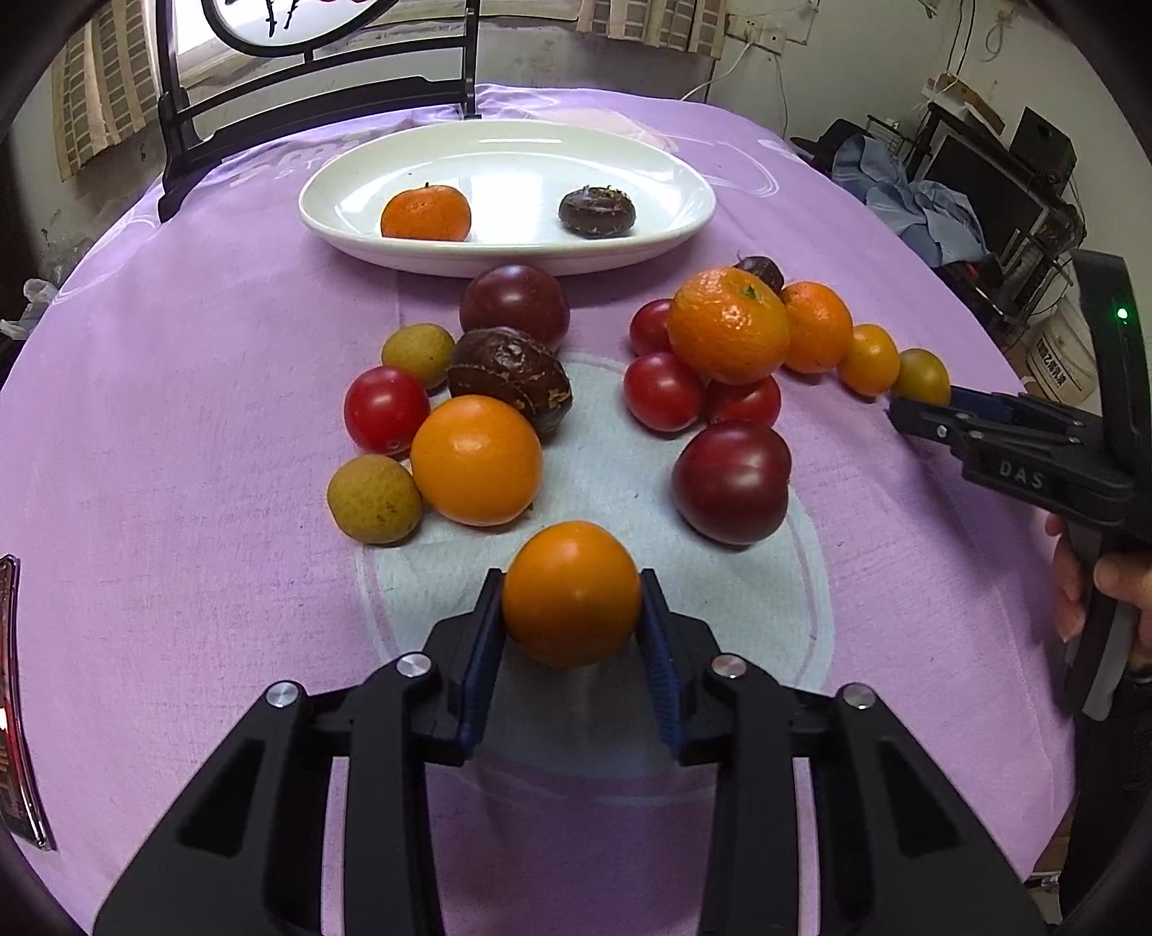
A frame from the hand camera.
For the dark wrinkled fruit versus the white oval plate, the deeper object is the dark wrinkled fruit.
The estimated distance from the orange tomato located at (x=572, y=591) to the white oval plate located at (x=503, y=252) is 13 cm.
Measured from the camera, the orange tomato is 10 cm away.
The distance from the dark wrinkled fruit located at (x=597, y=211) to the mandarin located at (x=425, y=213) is 9 cm.
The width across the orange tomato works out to 3 cm.
